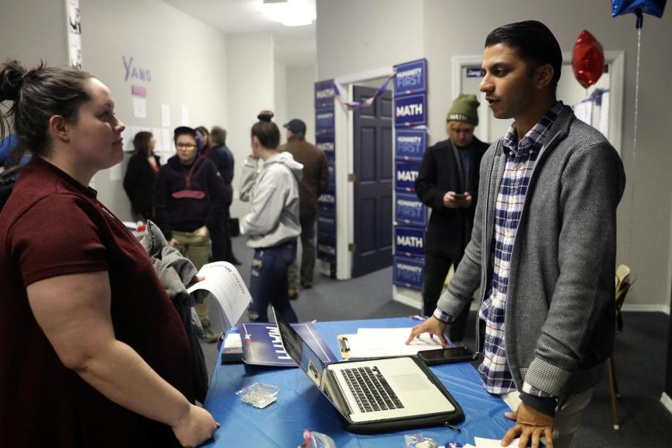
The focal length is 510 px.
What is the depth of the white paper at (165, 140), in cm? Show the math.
Edge pixels: (165, 127), (167, 157)
Actual size across the view ≈ 34.7 cm
Size in pixels = √((167 - 165)² + (157 - 127)²) = 30 px
Depth = focal length · actual size / size in pixels = 510 · 34.7 / 30 = 589.9 cm
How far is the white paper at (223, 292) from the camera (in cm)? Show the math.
Edge pixels: (200, 268), (244, 313)
Actual size across the view ≈ 17.1 cm
Size in pixels = √((244 - 200)² + (313 - 268)²) = 63 px
Depth = focal length · actual size / size in pixels = 510 · 17.1 / 63 = 138.4 cm
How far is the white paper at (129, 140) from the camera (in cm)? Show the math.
Edge pixels: (130, 126), (127, 152)
Actual size across the view ≈ 26.5 cm
Size in pixels = √((130 - 127)² + (152 - 126)²) = 26 px
Depth = focal length · actual size / size in pixels = 510 · 26.5 / 26 = 519.8 cm
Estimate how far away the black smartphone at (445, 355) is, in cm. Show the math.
Edge pixels: (419, 359), (474, 352)
Actual size across the view ≈ 15.0 cm
Size in pixels = √((474 - 419)² + (359 - 352)²) = 55 px
Depth = focal length · actual size / size in pixels = 510 · 15.0 / 55 = 139.1 cm
